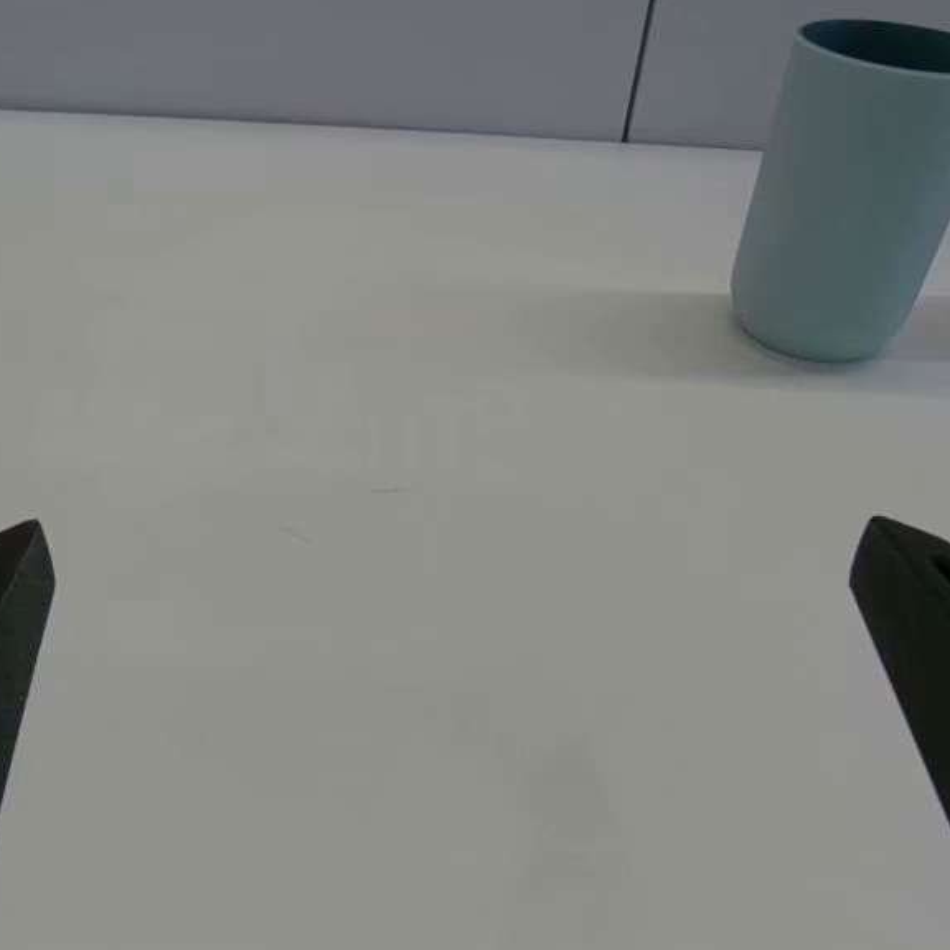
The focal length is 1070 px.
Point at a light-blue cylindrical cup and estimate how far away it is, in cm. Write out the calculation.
Pixel: (894, 86)
Opposite edges: (763, 162), (948, 216)
Size in pixels = sqrt((948 - 763)**2 + (216 - 162)**2) = 193 px
True size ~ 6.5 cm
Distance = focal length * true size / size in pixels = 1070 * 6.5 / 193 = 36.0 cm
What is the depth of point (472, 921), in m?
0.211
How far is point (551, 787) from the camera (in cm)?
23.7
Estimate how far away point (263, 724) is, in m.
0.247
